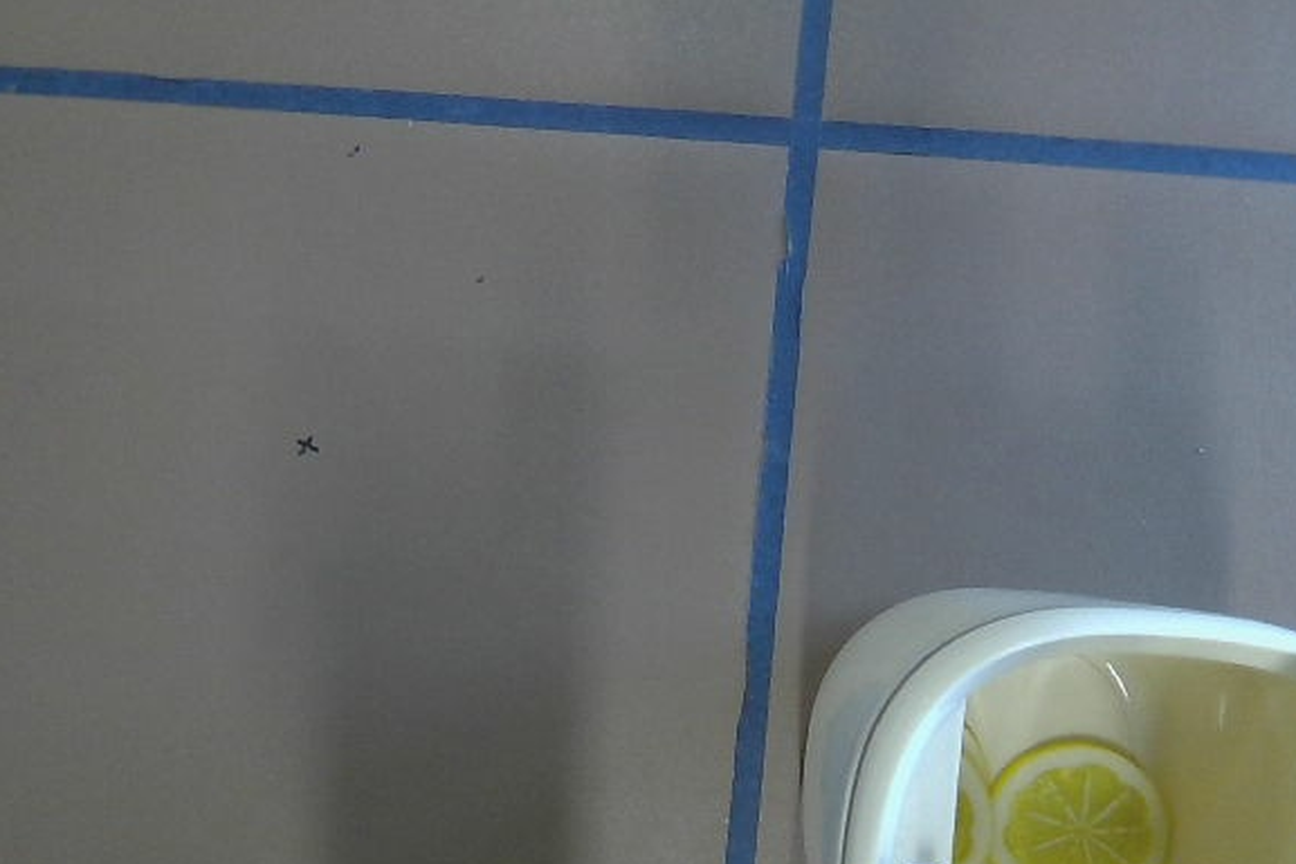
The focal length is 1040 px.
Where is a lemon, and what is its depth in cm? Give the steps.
Position in the image: (1079, 847)
Endpoints: (996, 830), (1166, 830)
Apparent span = 1166 - 996 = 170 px
Actual span ≈ 5.7 cm
Distance = focal length · actual span / apparent span = 1040 · 5.7 / 170 = 34.9 cm
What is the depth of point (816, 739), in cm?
33.8
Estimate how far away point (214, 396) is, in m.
0.38
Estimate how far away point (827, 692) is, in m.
0.34
